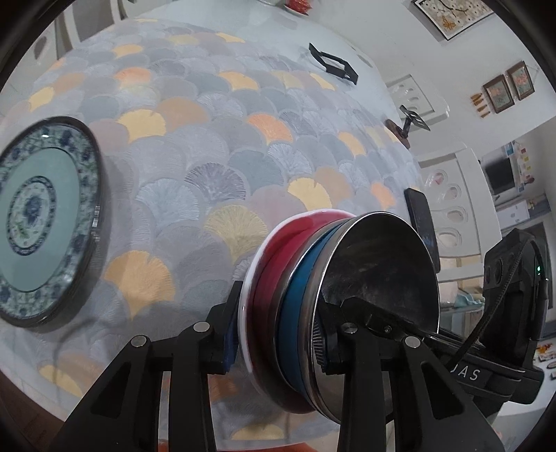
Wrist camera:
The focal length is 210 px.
<question>How far away from the viewer does point <201, 361> sit?
[A] 1.6 in [B] 2.4 in</question>
<answer>[B]</answer>
<question>Taking point <384, 327> as the reference, how far behind it is point <233, 261> in depth?
[A] 4.8 in [B] 2.3 in</question>
<answer>[B]</answer>
<question>Depth check: which is nearer the camera, point <184, 317> or point <301, 198>?
[A] point <301, 198> [B] point <184, 317></question>
<answer>[B]</answer>
<question>From where this photo was taken, how far away is point <251, 402>?
[A] 2.5 in [B] 25.0 in [C] 5.4 in [D] 11.7 in</question>
<answer>[C]</answer>
<question>So how far away from us is point <294, 78> in this picture?
[A] 11.2 in [B] 5.5 in</question>
<answer>[A]</answer>
